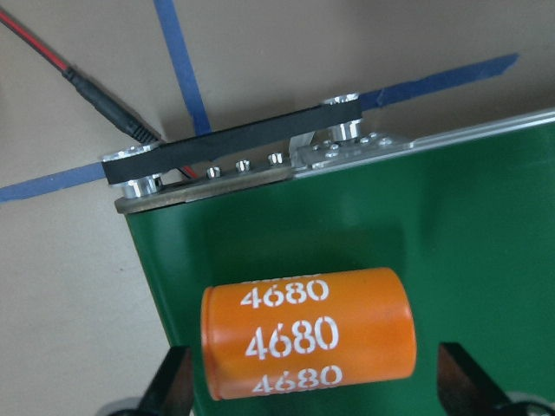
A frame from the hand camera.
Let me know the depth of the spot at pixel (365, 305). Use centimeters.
Approximately 15.9 centimetres
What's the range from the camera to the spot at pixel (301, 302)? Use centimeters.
Approximately 15.9 centimetres
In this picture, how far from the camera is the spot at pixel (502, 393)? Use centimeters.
Approximately 11.1 centimetres
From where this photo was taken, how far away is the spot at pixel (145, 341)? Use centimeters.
Approximately 27.6 centimetres
